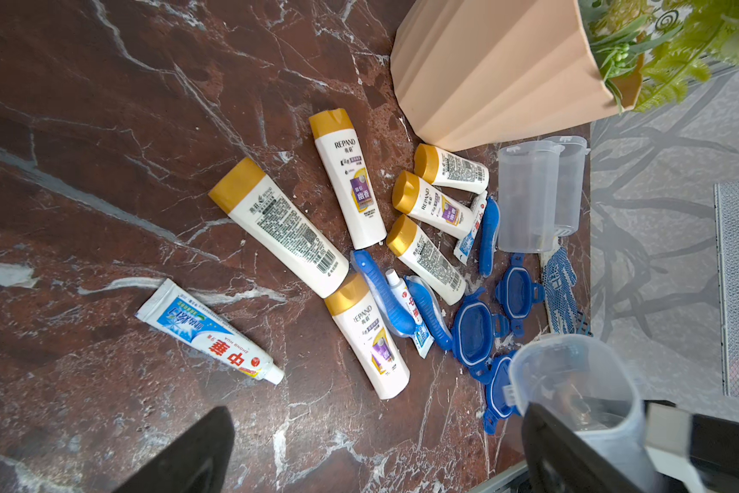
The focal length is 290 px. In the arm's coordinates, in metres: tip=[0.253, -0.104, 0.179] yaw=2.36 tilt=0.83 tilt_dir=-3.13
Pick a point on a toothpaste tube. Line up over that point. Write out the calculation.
Toothpaste tube: at (172, 310)
Where the gripper would land: (249, 343)
Offset right in the picture ≈ -0.049 m
Offset up in the picture ≈ 0.026 m
Picture right, in the arm's axes = (cos(yaw), sin(yaw)) = (cos(2.36), sin(2.36)) = (-0.710, 0.704)
Picture up, in the arm's axes = (-sin(yaw), cos(yaw)) = (-0.704, -0.710)
Move = offset right × picture right + offset up × picture up = -0.049 × (-0.710, 0.704) + 0.026 × (-0.704, -0.710) = (0.016, -0.053) m
Goal = tip + move = (0.253, -0.104) + (0.016, -0.053) = (0.269, -0.157) m
Distance to move = √(0.016² + (-0.053)²) = 0.055 m
Lined up before moving (within 0.02 m)? 0.055 ≥ 0.02, so no
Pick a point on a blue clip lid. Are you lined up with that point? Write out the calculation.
Blue clip lid: at (473, 330)
Where the gripper would land: (249, 343)
Offset right in the picture ≈ 0.301 m
Offset up in the picture ≈ -0.020 m (as if seen from straight overhead; perspective puts the point's pixel above the landing spot)
Picture right, in the arm's axes = (cos(yaw), sin(yaw)) = (cos(2.36), sin(2.36)) = (-0.710, 0.704)
Picture up, in the arm's axes = (-sin(yaw), cos(yaw)) = (-0.704, -0.710)
Move = offset right × picture right + offset up × picture up = 0.301 × (-0.710, 0.704) + (-0.020) × (-0.704, -0.710) = (-0.200, 0.226) m
Goal = tip + move = (0.253, -0.104) + (-0.200, 0.226) = (0.053, 0.122) m
Distance to move = √((-0.200)² + 0.226²) = 0.302 m
Lined up (within 0.02 m)? 0.302 ≥ 0.02, so no
